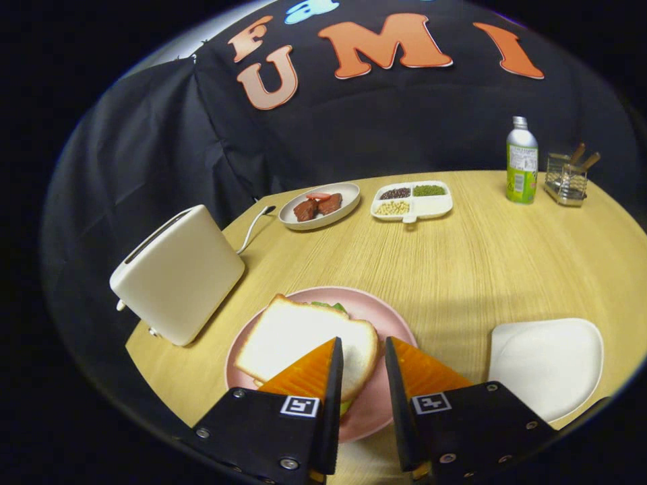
real distance the surface at <438, 143> to the surface at <411, 159> (millimetres) = 110
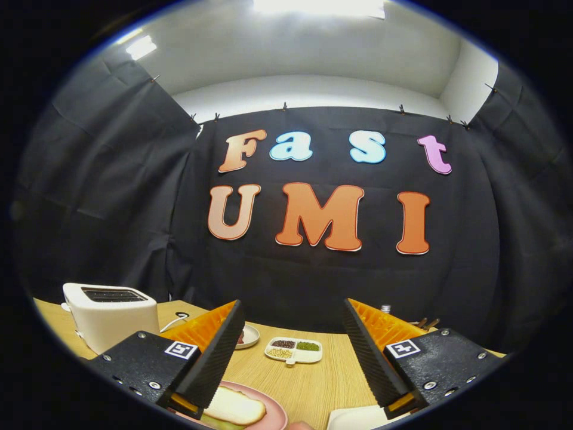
real distance the surface at <293, 255> to the surface at <330, 148> (millimetres) = 639
